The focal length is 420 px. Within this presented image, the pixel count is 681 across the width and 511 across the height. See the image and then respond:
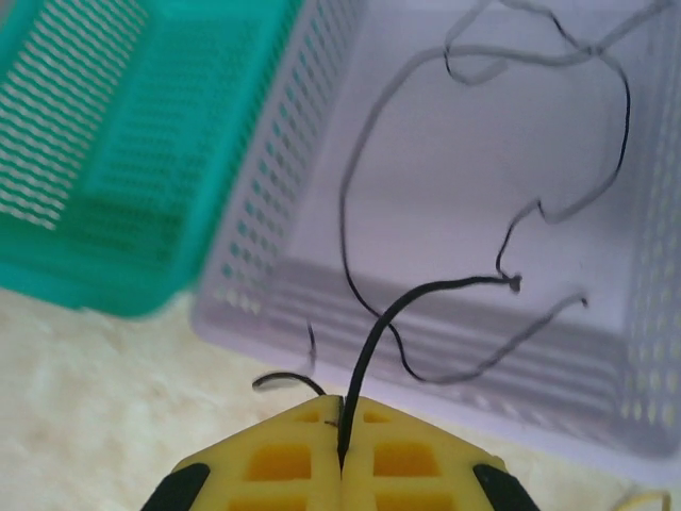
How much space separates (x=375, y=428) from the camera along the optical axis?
2.95 inches

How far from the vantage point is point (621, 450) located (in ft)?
0.574

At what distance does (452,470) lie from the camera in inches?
2.44

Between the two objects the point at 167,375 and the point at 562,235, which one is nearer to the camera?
the point at 562,235

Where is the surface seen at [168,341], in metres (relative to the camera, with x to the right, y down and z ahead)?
(-0.141, 0.066, 0.342)

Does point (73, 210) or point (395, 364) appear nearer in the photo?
point (395, 364)

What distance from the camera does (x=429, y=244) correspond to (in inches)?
11.97

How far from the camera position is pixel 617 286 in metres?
0.262

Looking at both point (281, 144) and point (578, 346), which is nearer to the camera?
point (578, 346)

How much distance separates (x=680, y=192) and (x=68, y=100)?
48.2 centimetres

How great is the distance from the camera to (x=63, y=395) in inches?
13.94

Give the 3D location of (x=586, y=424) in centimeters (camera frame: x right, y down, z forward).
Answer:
(14.7, 9.8, 24.7)

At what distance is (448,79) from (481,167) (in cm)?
8.4

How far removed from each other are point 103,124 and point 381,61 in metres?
0.283

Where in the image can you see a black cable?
[363, 361]

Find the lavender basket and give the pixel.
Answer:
[267, 267]

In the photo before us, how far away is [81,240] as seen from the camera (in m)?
0.392

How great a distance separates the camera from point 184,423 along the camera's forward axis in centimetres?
31.8

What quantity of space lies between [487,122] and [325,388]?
0.232 metres
